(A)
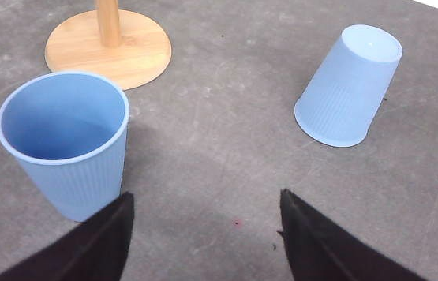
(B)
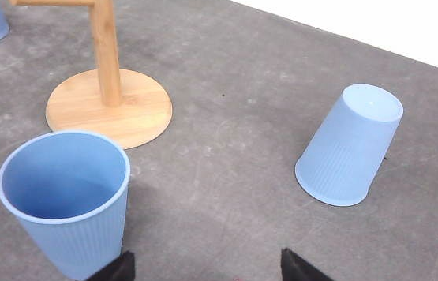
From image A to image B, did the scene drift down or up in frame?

Down.

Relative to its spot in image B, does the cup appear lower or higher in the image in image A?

Higher.

